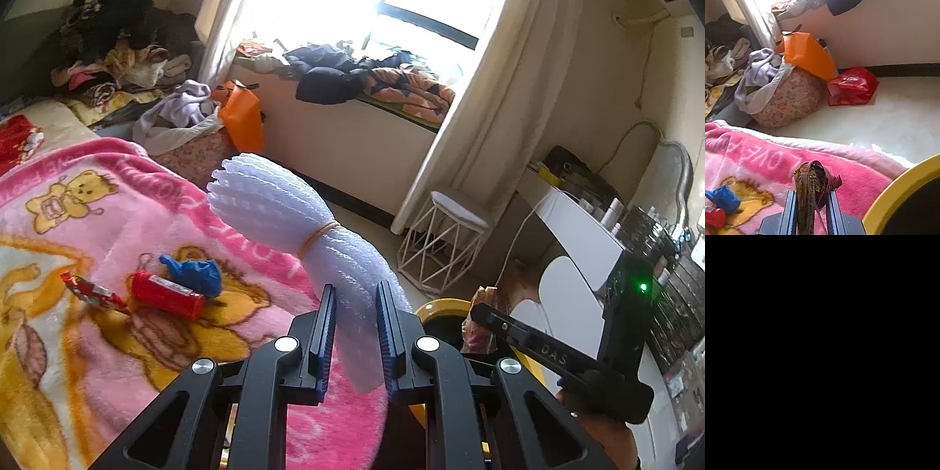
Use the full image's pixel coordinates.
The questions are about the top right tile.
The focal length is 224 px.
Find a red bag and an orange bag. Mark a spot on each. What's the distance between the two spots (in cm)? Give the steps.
Red bag: at (851, 86), depth ≈ 138.8 cm
Orange bag: at (810, 53), depth ≈ 140.5 cm
Gap across the image ≈ 35.5 cm
Depth gap = 140.5 − 138.8 = 1.7 cm
Distance = √(gap across the image² + depth gap²) = √(35.5² + 1.7²) = 35.5 cm
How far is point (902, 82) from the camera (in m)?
1.361
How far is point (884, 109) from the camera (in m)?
1.245
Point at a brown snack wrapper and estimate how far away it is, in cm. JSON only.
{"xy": [811, 191], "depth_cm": 10.8}
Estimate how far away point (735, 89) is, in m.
1.676
